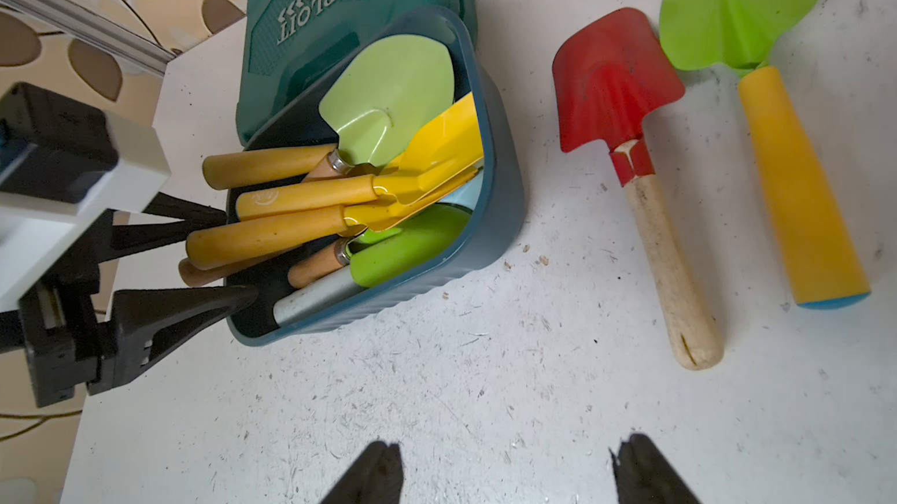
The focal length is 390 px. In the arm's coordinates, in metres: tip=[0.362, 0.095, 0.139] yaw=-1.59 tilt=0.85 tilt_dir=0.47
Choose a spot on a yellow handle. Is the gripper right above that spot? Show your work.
Yellow handle: at (823, 267)
Where the gripper would land: (618, 405)
Error right in the picture ≈ 0.091 m
Error up in the picture ≈ 0.057 m
Picture right, in the arm's axes = (cos(yaw), sin(yaw)) = (cos(-1.59), sin(-1.59)) = (-0.019, -1.000)
Picture up, in the arm's axes = (-sin(yaw), cos(yaw)) = (1.000, -0.019)
Move = error right × picture right + error up × picture up = 0.091 × (-0.019, -1.000) + 0.057 × (1.000, -0.019) = (0.055, -0.092) m
Goal = tip + move = (0.362, 0.095) + (0.055, -0.092) = (0.417, 0.003) m
Length of the move = √(0.055² + (-0.092)²) = 0.107 m
Lined up (within 0.02 m)? 0.107 ≥ 0.02, so no
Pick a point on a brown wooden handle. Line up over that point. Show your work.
Brown wooden handle: at (693, 332)
Where the gripper would land: (618, 405)
Error right in the picture ≈ 0.040 m
Error up in the picture ≈ 0.034 m
Picture right, in the arm's axes = (cos(yaw), sin(yaw)) = (cos(-1.59), sin(-1.59)) = (-0.019, -1.000)
Picture up, in the arm's axes = (-sin(yaw), cos(yaw)) = (1.000, -0.019)
Move = error right × picture right + error up × picture up = 0.040 × (-0.019, -1.000) + 0.034 × (1.000, -0.019) = (0.033, -0.041) m
Goal = tip + move = (0.362, 0.095) + (0.033, -0.041) = (0.395, 0.054) m
Length of the move = √(0.033² + (-0.041)²) = 0.053 m
Already lined up (within 0.02 m)? 0.053 ≥ 0.02, so no
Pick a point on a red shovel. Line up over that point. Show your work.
Red shovel: at (615, 77)
Where the gripper would land: (618, 405)
Error right in the picture ≈ 0.016 m
Error up in the picture ≈ 0.162 m
Picture right, in the arm's axes = (cos(yaw), sin(yaw)) = (cos(-1.59), sin(-1.59)) = (-0.019, -1.000)
Picture up, in the arm's axes = (-sin(yaw), cos(yaw)) = (1.000, -0.019)
Move = error right × picture right + error up × picture up = 0.016 × (-0.019, -1.000) + 0.162 × (1.000, -0.019) = (0.162, -0.019) m
Goal = tip + move = (0.362, 0.095) + (0.162, -0.019) = (0.524, 0.076) m
Length of the move = √(0.162² + (-0.019)²) = 0.163 m
Already lined up (within 0.02 m)? 0.163 ≥ 0.02, so no
